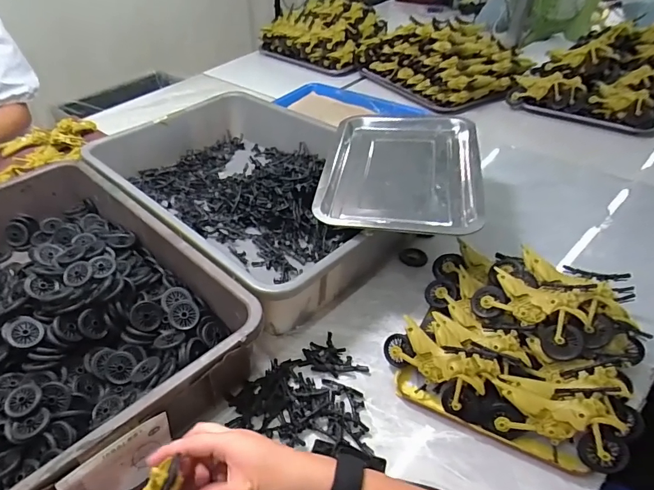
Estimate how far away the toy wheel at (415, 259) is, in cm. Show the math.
Edges: (398, 255), (428, 259)
Physical span: about 4.5 cm
Span in pixels = sqrt((428 - 398)^2 + (259 - 255)^2) = 30 px
Focal length: about 430 px
Depth = focal length * physical span / span in pixels = 430 * 4.5 / 30 = 64.5 cm
